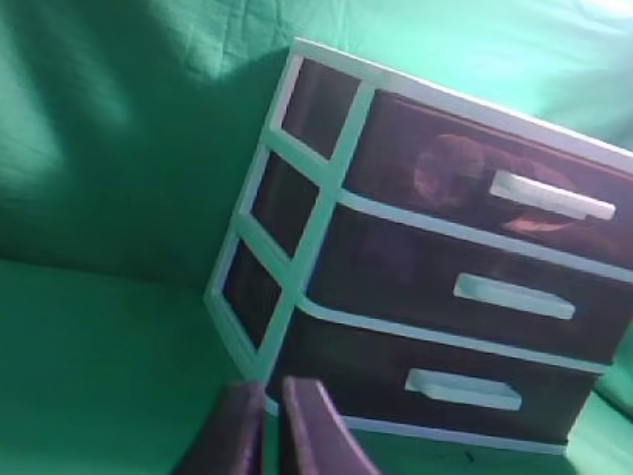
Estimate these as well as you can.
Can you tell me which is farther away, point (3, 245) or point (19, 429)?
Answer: point (3, 245)
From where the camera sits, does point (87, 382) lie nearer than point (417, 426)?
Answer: yes
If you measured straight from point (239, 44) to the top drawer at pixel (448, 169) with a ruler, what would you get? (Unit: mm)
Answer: 258
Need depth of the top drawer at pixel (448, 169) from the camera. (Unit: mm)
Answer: 599
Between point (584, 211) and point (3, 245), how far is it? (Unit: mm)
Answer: 522
